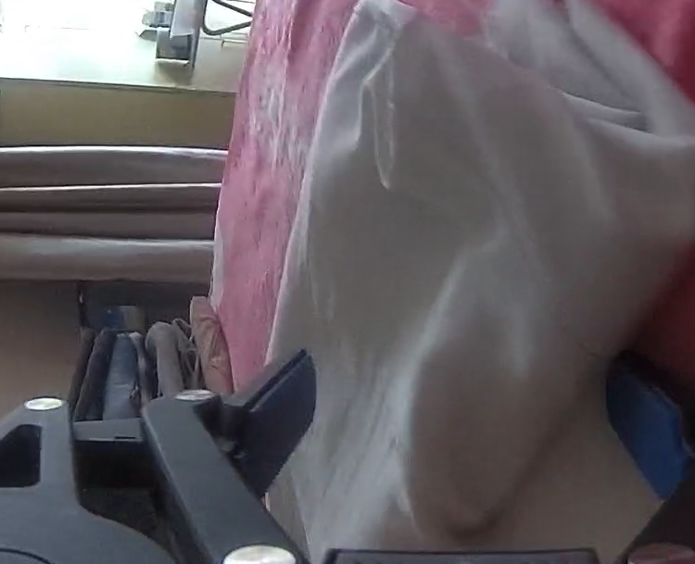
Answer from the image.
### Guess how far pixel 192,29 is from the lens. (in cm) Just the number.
188.7

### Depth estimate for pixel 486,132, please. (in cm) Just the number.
14.6

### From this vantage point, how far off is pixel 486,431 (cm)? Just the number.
16.3

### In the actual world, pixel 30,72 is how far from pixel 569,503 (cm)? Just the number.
200.1

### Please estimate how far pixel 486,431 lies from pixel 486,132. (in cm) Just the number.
7.1

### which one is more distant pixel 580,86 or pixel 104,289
pixel 104,289

